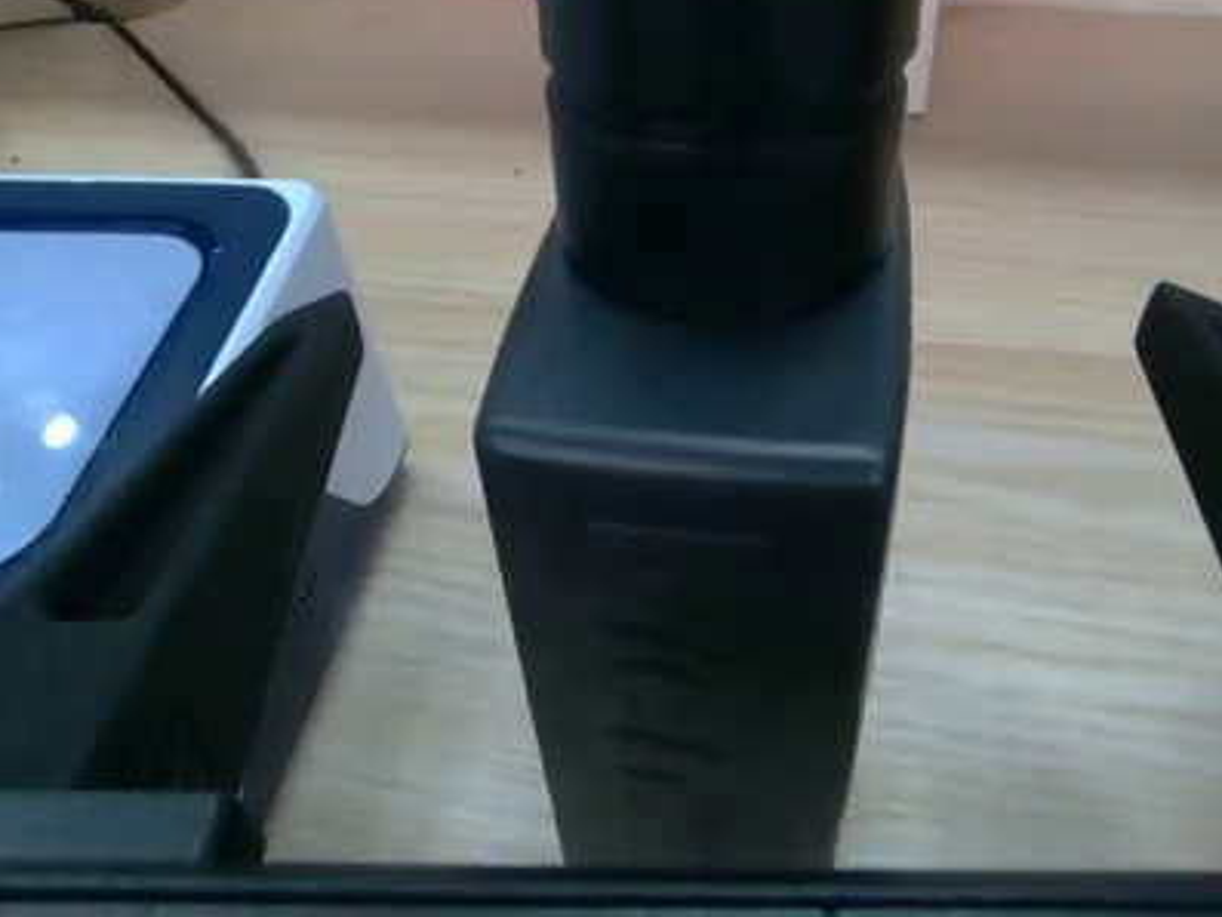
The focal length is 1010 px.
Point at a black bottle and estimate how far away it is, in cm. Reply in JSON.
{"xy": [691, 429], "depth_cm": 7.7}
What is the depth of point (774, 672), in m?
0.089
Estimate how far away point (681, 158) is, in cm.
7.6
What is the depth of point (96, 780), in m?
0.066
